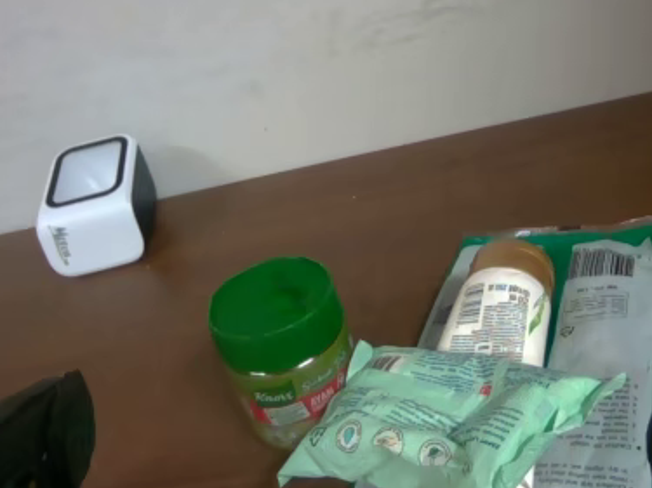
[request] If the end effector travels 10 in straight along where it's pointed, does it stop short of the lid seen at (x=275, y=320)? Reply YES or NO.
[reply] NO
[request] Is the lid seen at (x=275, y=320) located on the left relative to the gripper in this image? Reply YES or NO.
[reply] YES
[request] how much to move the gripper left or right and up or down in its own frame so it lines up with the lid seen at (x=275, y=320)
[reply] left 1.5 in / down 3.5 in
